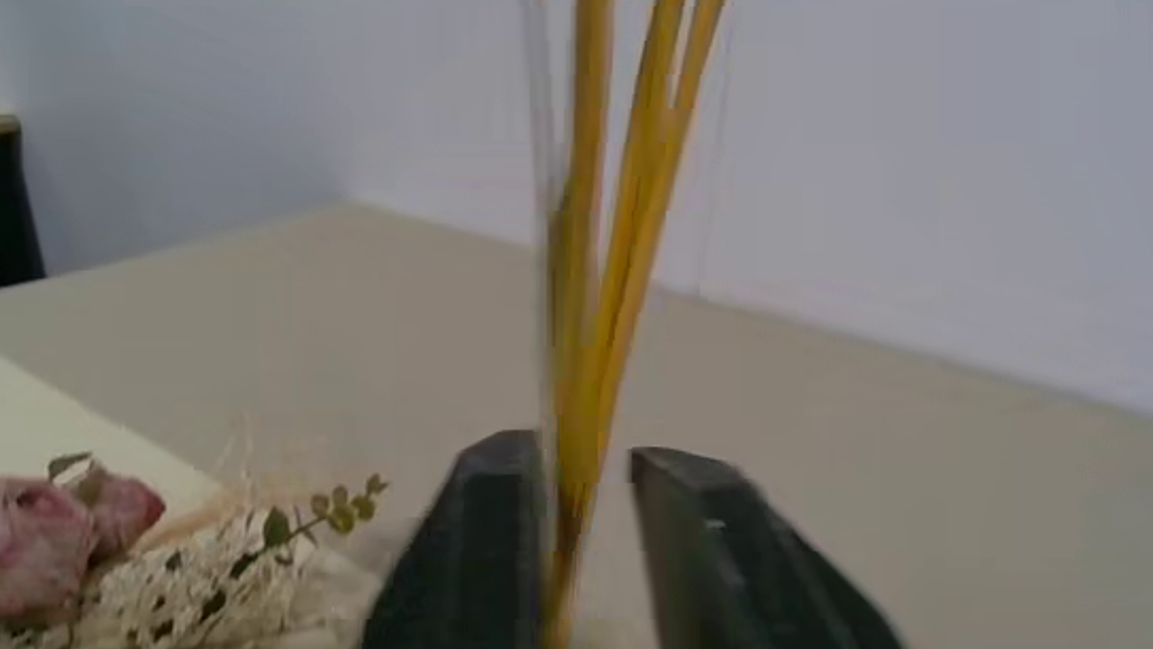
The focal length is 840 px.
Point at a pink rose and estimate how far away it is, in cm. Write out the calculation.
Location: (11, 545)
Edge pixels: (7, 618), (18, 480)
Apparent span = √((18 - 7)² + (618 - 480)²) = 138 px
True span ≈ 4.1 cm
Depth = focal length · true span / apparent span = 840 · 4.1 / 138 = 25.0 cm
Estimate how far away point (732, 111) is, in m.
0.593
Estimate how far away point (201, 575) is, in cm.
27.4
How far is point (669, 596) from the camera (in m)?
0.086
